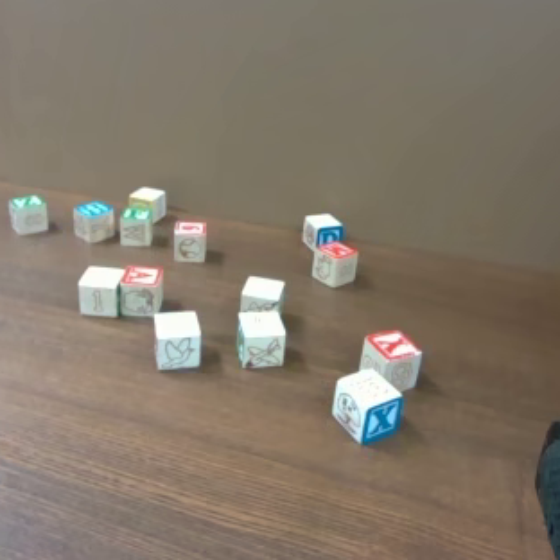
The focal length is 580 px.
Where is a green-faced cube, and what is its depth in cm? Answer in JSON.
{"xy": [26, 207], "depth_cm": 58.3}
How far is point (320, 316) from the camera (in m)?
0.49
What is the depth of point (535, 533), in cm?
30.7
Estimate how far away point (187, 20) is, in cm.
59.4
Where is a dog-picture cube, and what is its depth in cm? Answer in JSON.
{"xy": [393, 356], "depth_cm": 39.3}
